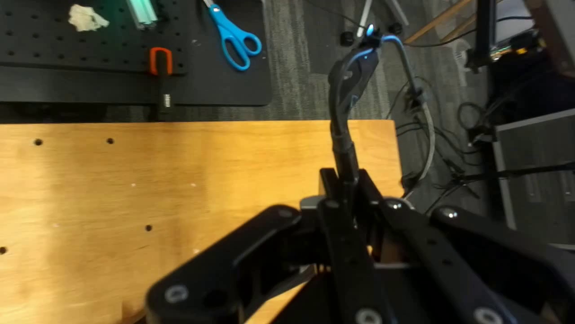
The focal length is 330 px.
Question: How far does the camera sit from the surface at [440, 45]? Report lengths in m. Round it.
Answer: 2.11 meters.

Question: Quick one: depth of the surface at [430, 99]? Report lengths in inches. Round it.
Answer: 81 inches.

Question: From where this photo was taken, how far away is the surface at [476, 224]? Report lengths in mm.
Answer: 114 millimeters.

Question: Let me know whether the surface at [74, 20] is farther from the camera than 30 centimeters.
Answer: Yes.

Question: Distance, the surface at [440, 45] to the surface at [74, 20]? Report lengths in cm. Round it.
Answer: 216 centimeters.

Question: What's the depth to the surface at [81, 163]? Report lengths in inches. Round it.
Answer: 18 inches.

